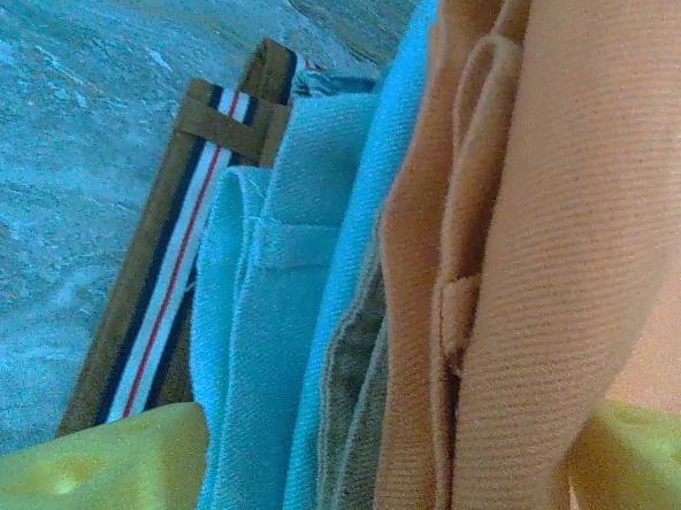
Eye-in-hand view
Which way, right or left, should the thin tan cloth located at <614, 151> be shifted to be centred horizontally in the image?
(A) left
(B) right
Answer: A
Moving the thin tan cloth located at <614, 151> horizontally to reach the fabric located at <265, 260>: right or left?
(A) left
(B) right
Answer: A
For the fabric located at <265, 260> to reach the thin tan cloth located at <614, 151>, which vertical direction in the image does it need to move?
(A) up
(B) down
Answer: A
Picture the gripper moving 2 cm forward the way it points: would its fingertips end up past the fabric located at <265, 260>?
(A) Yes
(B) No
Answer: B
